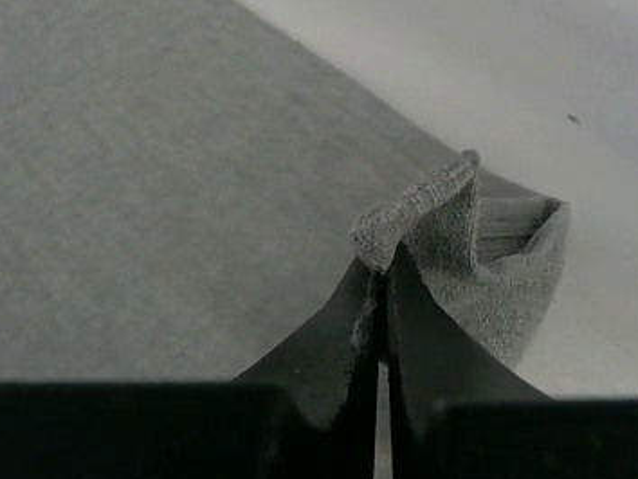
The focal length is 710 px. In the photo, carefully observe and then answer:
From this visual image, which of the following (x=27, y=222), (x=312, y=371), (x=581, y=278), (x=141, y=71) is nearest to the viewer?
(x=312, y=371)

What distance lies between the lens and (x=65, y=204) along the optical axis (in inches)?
9.96

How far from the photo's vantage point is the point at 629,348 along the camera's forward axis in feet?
0.722

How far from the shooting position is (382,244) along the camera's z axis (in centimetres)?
14.3

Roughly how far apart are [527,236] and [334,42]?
0.108 meters

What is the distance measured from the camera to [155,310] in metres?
0.236

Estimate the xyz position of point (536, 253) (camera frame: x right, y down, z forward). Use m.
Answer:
(0.070, 0.004, 0.224)

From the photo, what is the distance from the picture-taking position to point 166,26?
0.924ft

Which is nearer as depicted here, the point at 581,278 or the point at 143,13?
the point at 581,278

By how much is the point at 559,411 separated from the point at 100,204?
0.772 feet

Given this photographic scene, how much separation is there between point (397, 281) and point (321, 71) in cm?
16.0

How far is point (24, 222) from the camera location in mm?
251

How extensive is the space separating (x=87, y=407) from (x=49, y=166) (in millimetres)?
241

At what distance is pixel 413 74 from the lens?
0.874 ft

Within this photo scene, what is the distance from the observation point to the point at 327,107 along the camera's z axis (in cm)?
26.3

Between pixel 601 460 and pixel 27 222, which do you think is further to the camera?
pixel 27 222

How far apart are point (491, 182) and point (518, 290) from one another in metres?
0.049

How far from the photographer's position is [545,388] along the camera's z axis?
8.58 inches

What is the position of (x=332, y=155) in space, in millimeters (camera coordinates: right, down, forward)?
(5, -30, 254)

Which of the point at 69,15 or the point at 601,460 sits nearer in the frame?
the point at 601,460

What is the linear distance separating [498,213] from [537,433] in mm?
208

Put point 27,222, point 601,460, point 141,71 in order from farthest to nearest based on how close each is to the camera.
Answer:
1. point 141,71
2. point 27,222
3. point 601,460

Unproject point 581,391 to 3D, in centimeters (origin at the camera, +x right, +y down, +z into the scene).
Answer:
(8.1, 4.7, 21.7)
